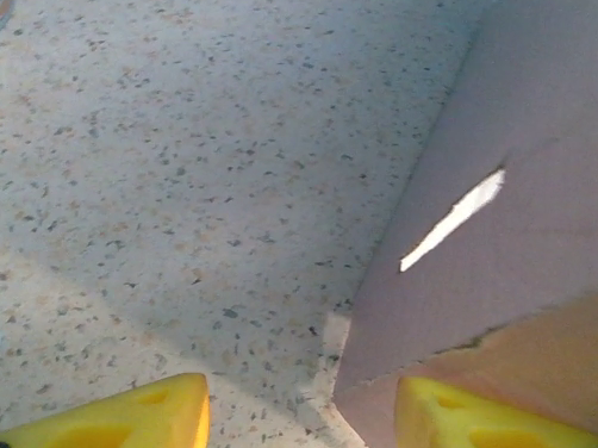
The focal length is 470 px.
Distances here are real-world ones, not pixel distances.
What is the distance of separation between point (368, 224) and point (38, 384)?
12.6 centimetres

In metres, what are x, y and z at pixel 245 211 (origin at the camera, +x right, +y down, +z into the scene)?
(-0.020, -0.005, 0.176)

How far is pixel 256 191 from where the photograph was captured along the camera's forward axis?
0.594 ft

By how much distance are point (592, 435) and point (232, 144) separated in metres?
0.153

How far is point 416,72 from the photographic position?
0.771 feet

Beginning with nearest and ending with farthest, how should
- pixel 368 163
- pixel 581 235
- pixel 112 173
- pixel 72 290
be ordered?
1. pixel 581 235
2. pixel 72 290
3. pixel 112 173
4. pixel 368 163

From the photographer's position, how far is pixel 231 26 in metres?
0.217

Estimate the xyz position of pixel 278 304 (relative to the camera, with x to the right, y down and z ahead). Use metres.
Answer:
(-0.007, 0.028, 0.163)

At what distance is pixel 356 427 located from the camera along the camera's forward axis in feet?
0.473

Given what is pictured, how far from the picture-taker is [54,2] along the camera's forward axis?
0.647 feet

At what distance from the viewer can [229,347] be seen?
0.152 metres

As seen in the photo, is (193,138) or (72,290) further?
(193,138)

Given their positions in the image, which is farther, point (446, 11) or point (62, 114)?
point (446, 11)

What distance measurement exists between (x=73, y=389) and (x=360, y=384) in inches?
3.34

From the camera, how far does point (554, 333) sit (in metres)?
0.062

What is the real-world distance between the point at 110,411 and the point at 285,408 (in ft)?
0.277

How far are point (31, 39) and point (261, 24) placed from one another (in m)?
0.100

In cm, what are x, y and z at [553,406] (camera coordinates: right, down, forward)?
(3.9, 2.8, 7.0)

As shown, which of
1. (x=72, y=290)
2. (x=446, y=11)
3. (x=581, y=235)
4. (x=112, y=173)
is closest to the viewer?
(x=581, y=235)

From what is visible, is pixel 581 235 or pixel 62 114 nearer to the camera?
pixel 581 235

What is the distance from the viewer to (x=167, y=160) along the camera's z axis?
177mm

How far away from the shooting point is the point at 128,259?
157 mm

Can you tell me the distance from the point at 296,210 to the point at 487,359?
0.115 metres
